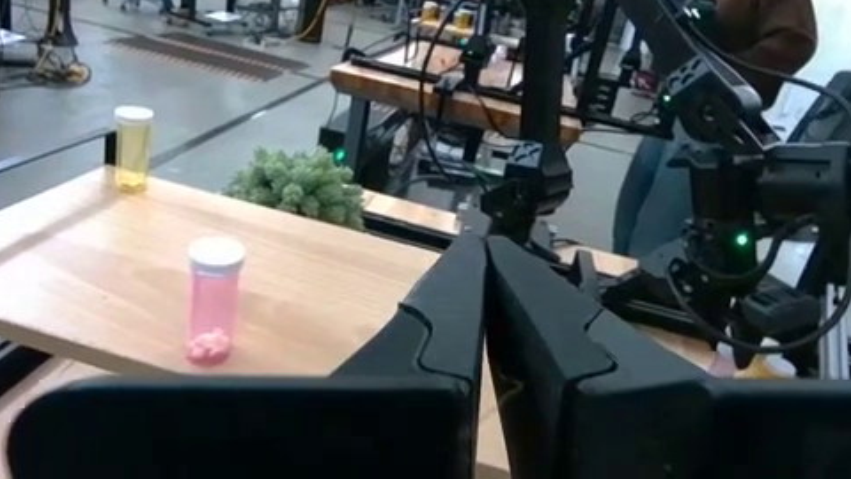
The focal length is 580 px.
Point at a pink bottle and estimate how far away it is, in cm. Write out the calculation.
Position in the image: (217, 254)
Edge pixels: (193, 301), (239, 302)
Size in pixels = √((239 - 193)² + (302 - 301)²) = 46 px
Physical size ≈ 2.2 cm
Distance = focal length · physical size / size in pixels = 580 · 2.2 / 46 = 27.7 cm
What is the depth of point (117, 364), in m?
0.287
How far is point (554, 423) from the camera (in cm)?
6.5
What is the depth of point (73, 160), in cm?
251.4
